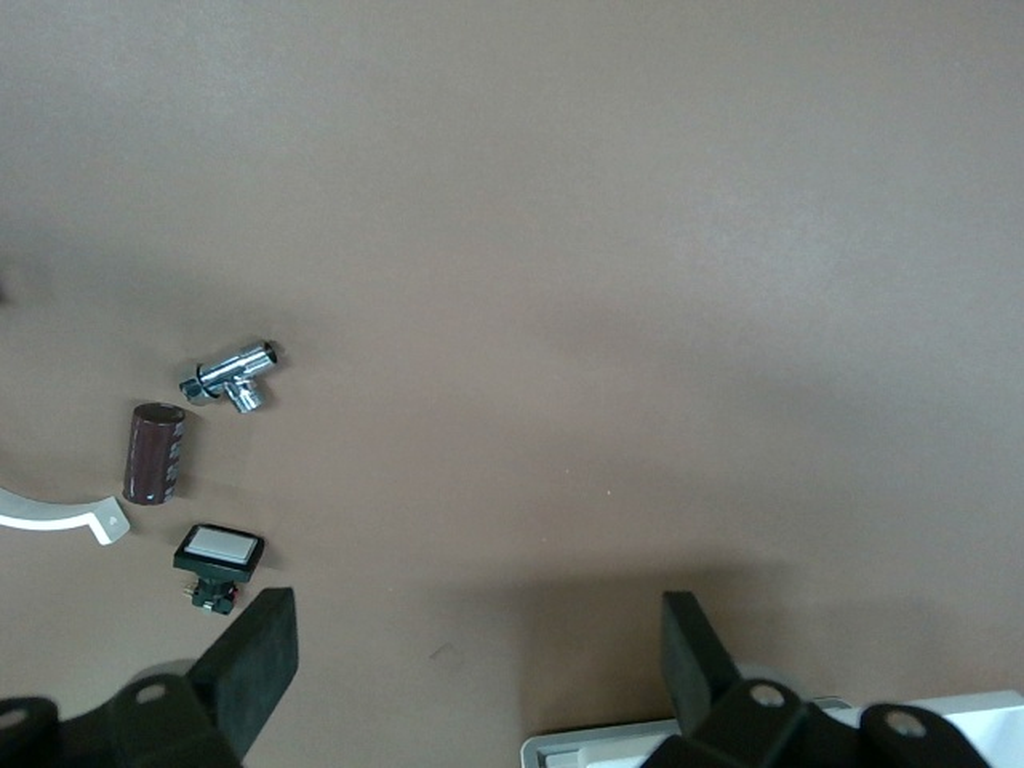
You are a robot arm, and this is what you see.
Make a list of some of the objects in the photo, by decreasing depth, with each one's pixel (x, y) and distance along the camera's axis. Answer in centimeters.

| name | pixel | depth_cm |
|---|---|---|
| brown cylindrical capacitor | [157, 429] | 38.6 |
| chrome metal pipe fitting | [234, 376] | 38.5 |

